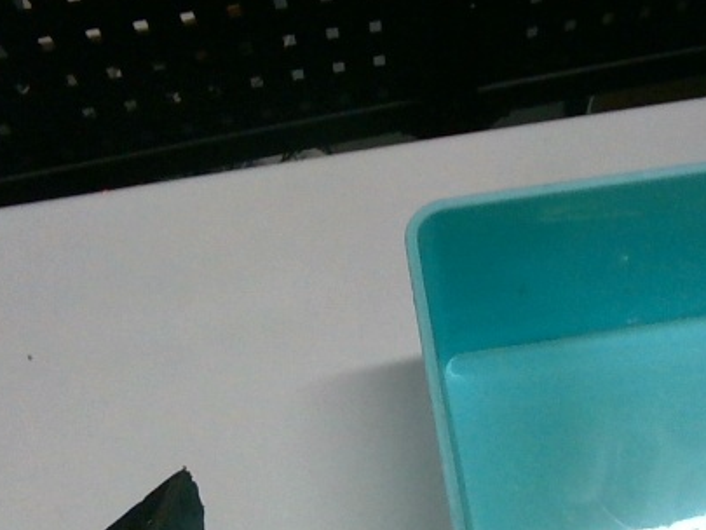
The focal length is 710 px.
the spot at 586,529 distance to camera - 254 mm.
sensor-to-spot at 553,61 distance - 650 mm.
greater camera distance (the spot at 448,457, the spot at 40,110) - The spot at 40,110.
the spot at 586,529–the spot at 40,110 distance - 561 mm.
